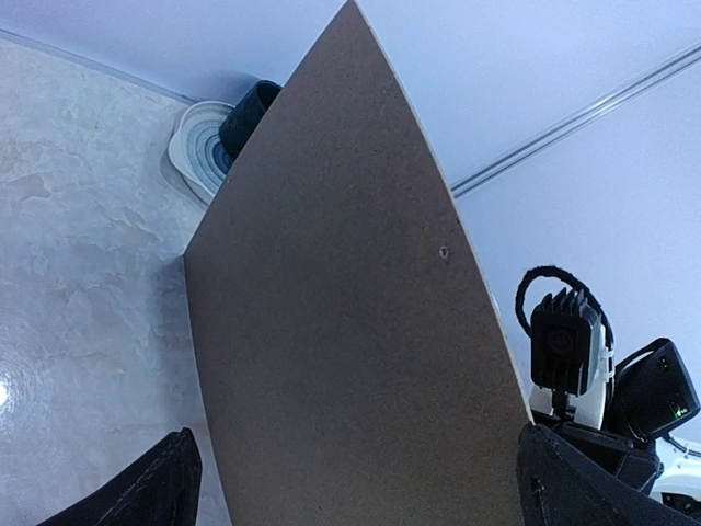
what depth is the surface at column 100, row 95 at
(Unit: inches) Round it. Number only.
=> 14
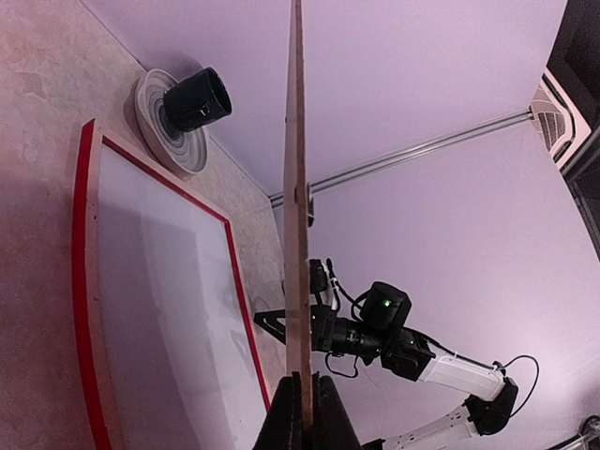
what depth is the surface at column 96, row 355 at
(Unit: inches) Round it. Number only.
=> 8
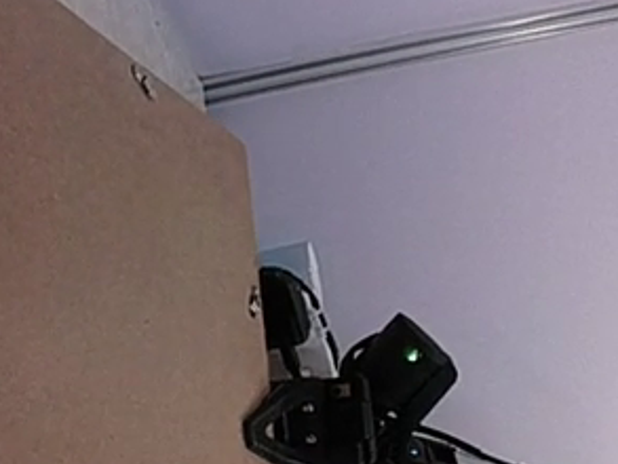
what depth is the surface at column 209, row 344 at
(Unit: inches) Round it. Number only.
=> 17
